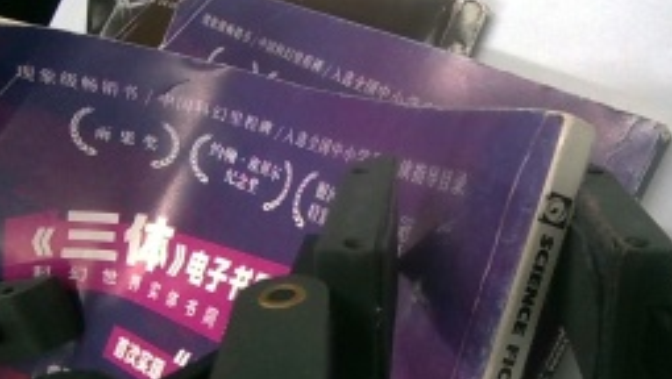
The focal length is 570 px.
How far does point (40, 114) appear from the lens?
0.562 feet

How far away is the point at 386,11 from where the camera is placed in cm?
16.0

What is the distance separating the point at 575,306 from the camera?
0.253 feet

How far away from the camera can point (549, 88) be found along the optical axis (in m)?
0.116

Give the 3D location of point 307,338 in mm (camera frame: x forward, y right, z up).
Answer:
(62, -3, -16)

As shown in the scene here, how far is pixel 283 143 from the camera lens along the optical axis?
151 millimetres

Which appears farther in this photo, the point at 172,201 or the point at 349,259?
the point at 172,201

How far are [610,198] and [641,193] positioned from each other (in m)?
0.030

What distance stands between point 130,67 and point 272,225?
0.060 metres

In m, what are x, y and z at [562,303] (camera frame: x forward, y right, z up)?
(0.083, 0.034, -0.017)

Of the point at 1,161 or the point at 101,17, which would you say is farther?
the point at 101,17

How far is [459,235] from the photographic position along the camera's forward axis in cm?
9.1

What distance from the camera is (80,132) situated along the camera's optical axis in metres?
0.172

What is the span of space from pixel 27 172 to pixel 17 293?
34 millimetres

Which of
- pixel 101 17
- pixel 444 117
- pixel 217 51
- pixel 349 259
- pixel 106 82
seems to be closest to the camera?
pixel 349 259

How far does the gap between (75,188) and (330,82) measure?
0.264 feet

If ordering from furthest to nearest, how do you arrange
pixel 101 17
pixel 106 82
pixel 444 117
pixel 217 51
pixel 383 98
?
pixel 101 17 > pixel 217 51 > pixel 106 82 > pixel 383 98 > pixel 444 117

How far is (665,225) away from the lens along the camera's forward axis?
98mm

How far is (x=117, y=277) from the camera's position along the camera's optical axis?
183mm

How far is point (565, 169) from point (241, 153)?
98mm

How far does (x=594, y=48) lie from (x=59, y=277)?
0.541 ft

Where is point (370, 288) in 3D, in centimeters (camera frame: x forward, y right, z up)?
(7.3, 0.5, -1.2)
